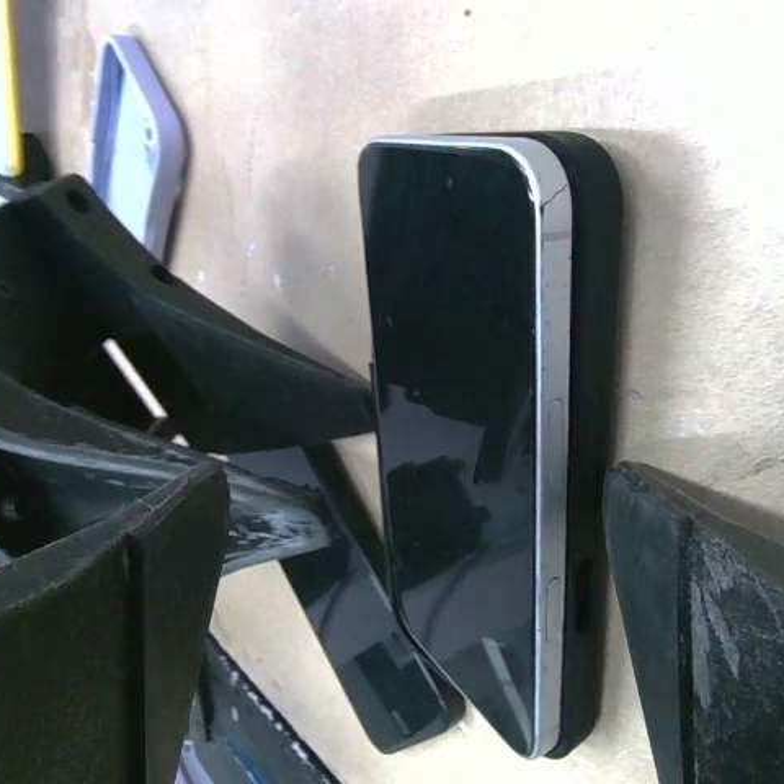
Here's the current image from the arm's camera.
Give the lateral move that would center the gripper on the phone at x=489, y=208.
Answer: right 1.4 cm
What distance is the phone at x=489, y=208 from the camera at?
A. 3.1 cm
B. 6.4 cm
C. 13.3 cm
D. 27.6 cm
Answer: C. 13.3 cm
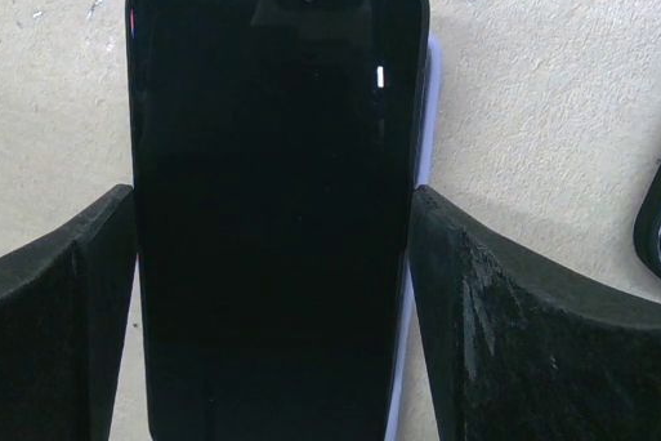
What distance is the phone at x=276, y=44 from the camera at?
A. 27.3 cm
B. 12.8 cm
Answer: B. 12.8 cm
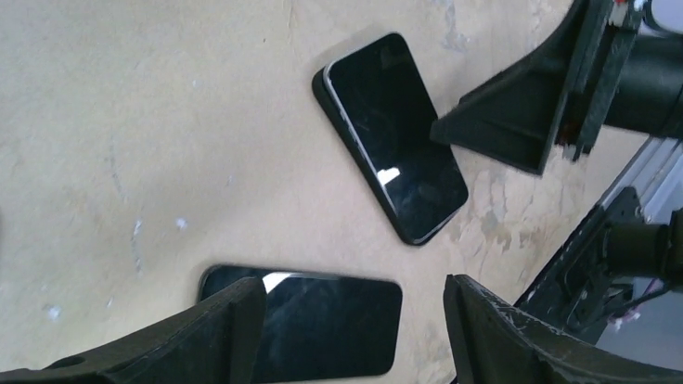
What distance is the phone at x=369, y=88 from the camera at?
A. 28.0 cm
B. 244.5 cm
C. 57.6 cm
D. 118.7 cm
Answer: A. 28.0 cm
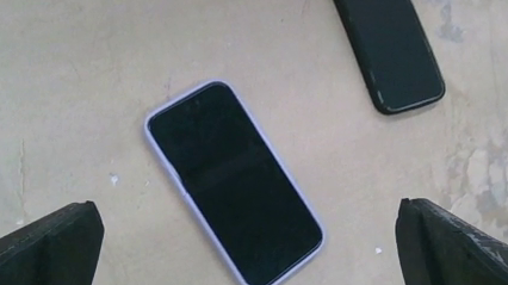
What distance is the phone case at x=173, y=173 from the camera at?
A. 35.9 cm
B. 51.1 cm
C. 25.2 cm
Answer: A. 35.9 cm
